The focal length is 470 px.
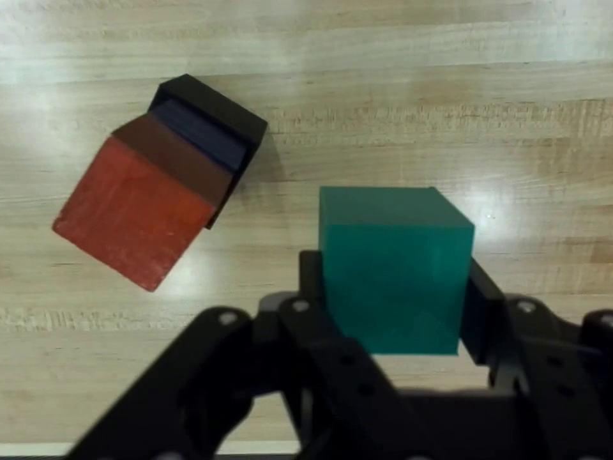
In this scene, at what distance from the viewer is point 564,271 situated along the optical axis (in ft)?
1.246

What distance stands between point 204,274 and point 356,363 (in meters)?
0.304

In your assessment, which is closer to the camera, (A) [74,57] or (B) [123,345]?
(A) [74,57]

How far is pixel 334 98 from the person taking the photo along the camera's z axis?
32.8 centimetres

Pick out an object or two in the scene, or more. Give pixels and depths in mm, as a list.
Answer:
- orange block (136, 214): 185 mm
- green square block (396, 287): 152 mm
- navy block (202, 135): 243 mm

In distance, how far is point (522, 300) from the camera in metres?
0.128

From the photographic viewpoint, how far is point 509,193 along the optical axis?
354 mm

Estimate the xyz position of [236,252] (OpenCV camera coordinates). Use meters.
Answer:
(-0.056, 0.018, 0.374)

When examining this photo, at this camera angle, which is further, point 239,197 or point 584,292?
point 584,292

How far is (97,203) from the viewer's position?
0.600 ft

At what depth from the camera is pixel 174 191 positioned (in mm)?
181

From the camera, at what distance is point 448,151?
1.121 feet

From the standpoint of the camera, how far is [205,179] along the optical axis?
0.201 meters

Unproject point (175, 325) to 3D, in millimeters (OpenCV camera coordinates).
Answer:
(-113, 82, 402)

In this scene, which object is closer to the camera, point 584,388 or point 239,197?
point 584,388

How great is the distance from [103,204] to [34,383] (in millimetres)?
337

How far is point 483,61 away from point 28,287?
1.297 feet

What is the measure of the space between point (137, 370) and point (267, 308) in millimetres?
337
